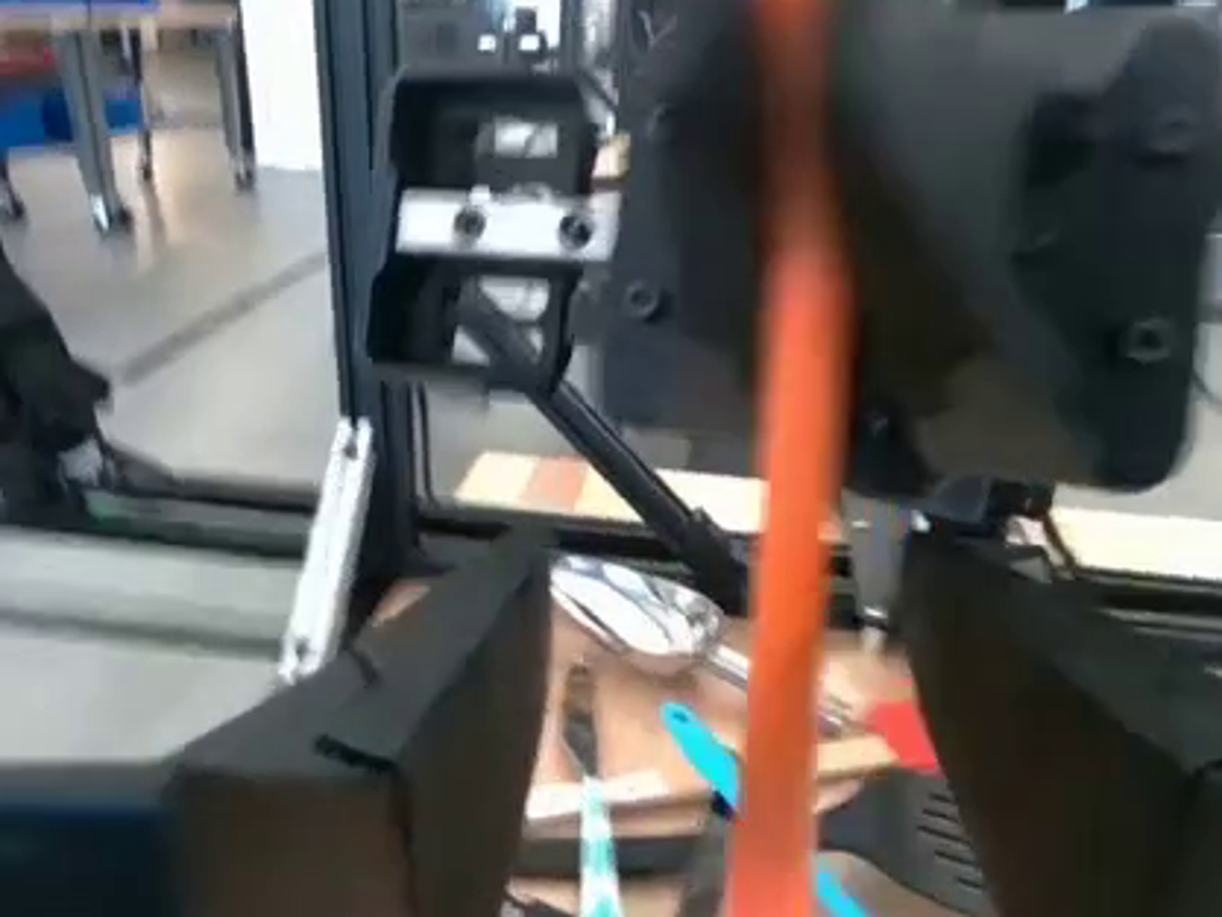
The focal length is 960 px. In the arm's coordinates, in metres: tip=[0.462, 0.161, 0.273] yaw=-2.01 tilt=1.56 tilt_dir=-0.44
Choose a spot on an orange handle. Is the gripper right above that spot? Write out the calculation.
Orange handle: at (798, 446)
Where the gripper would land: (740, 571)
Error right in the image ≈ 0.005 m
Error up in the image ≈ -0.004 m
Image right, in the arm's axes = (cos(yaw), sin(yaw)) = (cos(-2.01), sin(-2.01)) = (-0.425, -0.905)
Image up, in the arm's axes = (-sin(yaw), cos(yaw)) = (0.905, -0.425)
Move = error right * image right + error up * image up = 0.005 * (-0.425, -0.905) + (-0.004) * (0.905, -0.425) = (-0.006, -0.003) m
Target = tip + move = (0.462, 0.161) + (-0.006, -0.003) = (0.456, 0.158) m
Length of the move = sqrt((-0.006)^2 + (-0.003)^2) = 0.007 m
Lined up (within 0.02 m)? 0.007 < 0.02, so yes
